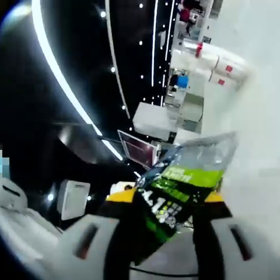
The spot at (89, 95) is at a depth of 266.9 centimetres.
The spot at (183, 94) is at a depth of 305.8 centimetres.
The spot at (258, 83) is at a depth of 12.2 centimetres.
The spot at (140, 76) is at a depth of 444.3 centimetres.
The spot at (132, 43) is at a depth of 305.1 centimetres.
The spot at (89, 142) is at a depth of 72.6 centimetres.
